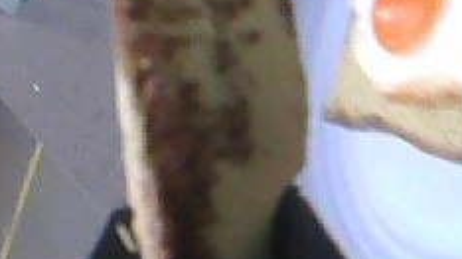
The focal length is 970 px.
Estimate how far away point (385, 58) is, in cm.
37.4
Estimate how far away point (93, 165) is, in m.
0.728
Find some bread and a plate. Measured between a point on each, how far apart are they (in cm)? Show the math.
Bread: pixel (208, 68), depth ≈ 9.4 cm
Plate: pixel (453, 242), depth ≈ 35.5 cm
Offset across the image ≈ 12.1 cm
Depth offset = 35.5 - 9.4 = 26.1 cm
Total distance = √(offset across the image² + depth offset²) = √(12.1² + 26.1²) = 28.8 cm
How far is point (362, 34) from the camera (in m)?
0.395
